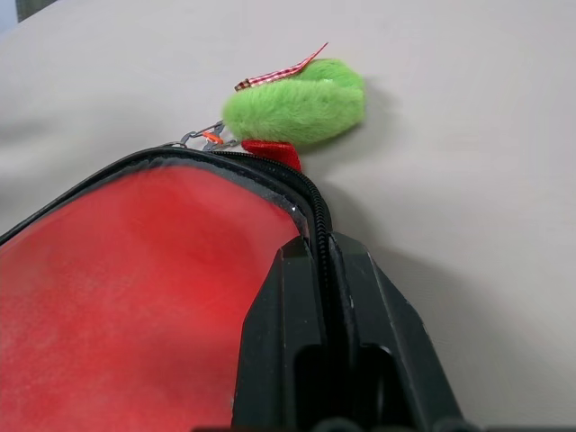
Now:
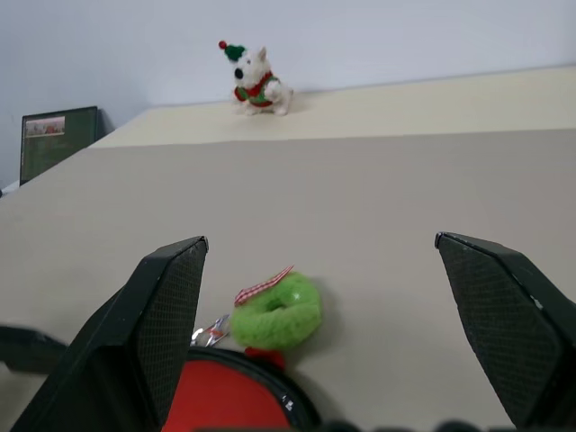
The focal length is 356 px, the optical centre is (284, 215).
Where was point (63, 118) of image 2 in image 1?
out of view
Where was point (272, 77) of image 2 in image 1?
out of view
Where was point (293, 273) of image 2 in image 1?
[329, 58]
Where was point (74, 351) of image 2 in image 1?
on the gripper
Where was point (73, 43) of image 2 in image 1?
out of view
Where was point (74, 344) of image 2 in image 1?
on the gripper
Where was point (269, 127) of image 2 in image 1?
out of view
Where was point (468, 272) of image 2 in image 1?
on the gripper
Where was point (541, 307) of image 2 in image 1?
on the gripper
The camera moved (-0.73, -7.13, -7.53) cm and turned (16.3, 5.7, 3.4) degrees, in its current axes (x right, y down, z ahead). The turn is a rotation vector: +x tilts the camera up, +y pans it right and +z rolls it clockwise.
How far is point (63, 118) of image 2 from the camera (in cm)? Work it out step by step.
Match in image 1: out of view, so can't triangulate
Depth ≈ 91.8 cm
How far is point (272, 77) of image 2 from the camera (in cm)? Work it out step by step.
Match in image 1: out of view, so can't triangulate
Depth ≈ 59.9 cm
